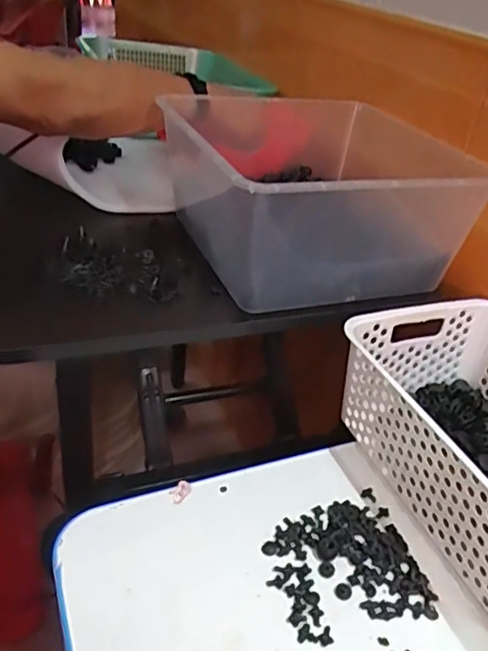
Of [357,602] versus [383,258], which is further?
[383,258]

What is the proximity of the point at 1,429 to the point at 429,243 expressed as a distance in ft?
1.980

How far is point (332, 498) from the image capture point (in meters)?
0.522

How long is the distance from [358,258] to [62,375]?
314 millimetres

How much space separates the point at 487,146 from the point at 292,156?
30.0cm

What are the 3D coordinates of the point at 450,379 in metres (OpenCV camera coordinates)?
(0.238, 0.062, 0.661)

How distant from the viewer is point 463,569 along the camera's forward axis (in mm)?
456

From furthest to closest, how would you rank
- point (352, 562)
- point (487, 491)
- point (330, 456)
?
point (330, 456) > point (352, 562) > point (487, 491)

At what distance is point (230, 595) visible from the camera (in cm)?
44.1

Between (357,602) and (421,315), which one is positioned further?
(421,315)

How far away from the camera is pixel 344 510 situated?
0.512 m

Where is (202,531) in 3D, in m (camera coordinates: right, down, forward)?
(-0.034, 0.170, 0.484)

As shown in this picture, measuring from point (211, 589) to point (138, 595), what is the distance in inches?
2.12

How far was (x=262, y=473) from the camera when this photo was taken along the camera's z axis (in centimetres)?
54.2

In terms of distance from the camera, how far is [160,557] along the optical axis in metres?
0.461

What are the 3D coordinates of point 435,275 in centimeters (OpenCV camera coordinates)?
(21.7, -5.7, 65.1)

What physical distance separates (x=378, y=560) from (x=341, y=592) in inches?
1.78

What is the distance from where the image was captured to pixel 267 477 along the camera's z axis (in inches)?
21.14

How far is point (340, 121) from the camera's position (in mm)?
809

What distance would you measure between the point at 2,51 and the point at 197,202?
0.897 feet

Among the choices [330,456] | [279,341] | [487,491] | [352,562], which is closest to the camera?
[487,491]

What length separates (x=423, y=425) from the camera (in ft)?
1.552

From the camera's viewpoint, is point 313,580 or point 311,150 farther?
point 311,150
